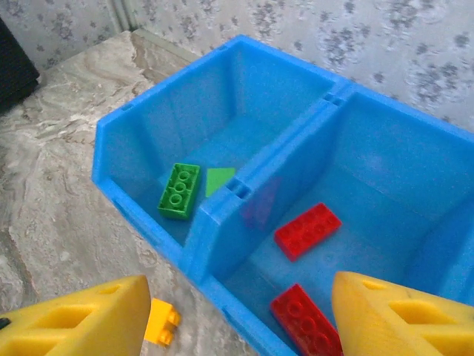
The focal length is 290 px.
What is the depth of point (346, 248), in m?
0.30
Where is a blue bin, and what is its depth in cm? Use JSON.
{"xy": [215, 211], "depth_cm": 20.8}
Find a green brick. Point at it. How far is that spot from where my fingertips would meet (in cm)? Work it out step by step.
Where the fingertips would meet: at (241, 288), depth ≈ 9.3 cm
Green brick: at (178, 190), depth ≈ 33.5 cm
Forward = object depth − fingertip depth = 33.5 − 9.3 = 24.2 cm
Right of the fingertips ≈ -6.9 cm
Down from the fingertips ≈ -2.2 cm
Straight-line distance = √(forward² + right² + down²) = √(24.2² + (-6.9)² + (-2.2)²) = 25.3 cm
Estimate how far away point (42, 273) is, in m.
0.30
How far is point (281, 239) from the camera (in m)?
0.29
